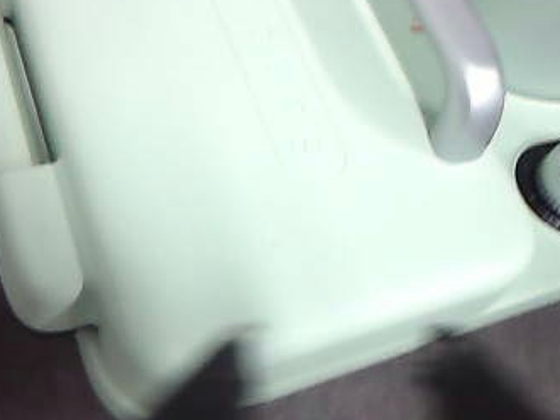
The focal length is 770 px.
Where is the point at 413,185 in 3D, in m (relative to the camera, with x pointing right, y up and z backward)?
(0.051, 0.009, -0.288)

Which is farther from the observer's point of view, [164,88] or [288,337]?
[164,88]

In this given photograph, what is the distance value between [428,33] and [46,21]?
141mm

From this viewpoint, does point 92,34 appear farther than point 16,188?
Yes

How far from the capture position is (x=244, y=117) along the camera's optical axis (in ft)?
0.935

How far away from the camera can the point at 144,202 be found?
258 mm

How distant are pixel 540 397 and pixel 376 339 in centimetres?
13.1

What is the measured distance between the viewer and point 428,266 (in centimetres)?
27.3

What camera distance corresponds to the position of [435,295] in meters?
0.270

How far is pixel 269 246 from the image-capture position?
0.857ft

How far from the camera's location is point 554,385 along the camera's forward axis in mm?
362

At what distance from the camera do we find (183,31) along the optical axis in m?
0.298

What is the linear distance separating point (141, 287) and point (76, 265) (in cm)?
2.3

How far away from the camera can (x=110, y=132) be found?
0.268 meters

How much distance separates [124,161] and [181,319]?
0.192 feet

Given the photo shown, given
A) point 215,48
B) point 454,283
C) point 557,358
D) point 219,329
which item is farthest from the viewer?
point 557,358

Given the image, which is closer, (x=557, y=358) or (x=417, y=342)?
(x=417, y=342)

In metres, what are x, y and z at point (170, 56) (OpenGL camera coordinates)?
(-0.041, 0.058, -0.290)

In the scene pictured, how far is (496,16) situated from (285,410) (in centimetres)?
19.6

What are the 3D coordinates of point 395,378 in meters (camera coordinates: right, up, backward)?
(0.051, -0.075, -0.343)

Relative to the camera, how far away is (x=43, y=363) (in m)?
0.311

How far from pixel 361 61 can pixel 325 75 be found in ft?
0.061

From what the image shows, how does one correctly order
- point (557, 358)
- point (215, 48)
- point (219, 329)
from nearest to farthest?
1. point (219, 329)
2. point (215, 48)
3. point (557, 358)
